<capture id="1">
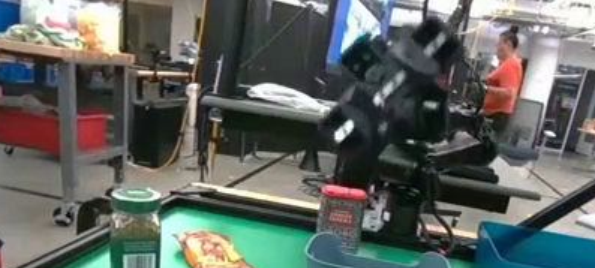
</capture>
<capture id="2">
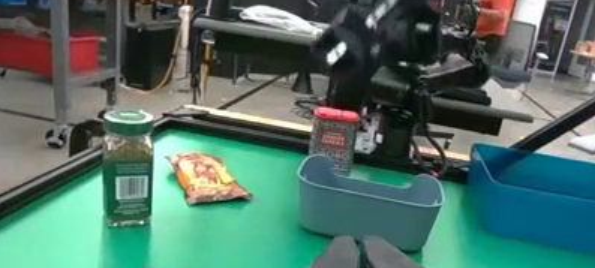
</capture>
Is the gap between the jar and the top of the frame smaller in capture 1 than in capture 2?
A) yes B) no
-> B
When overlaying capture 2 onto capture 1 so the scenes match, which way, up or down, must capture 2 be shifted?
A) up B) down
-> B
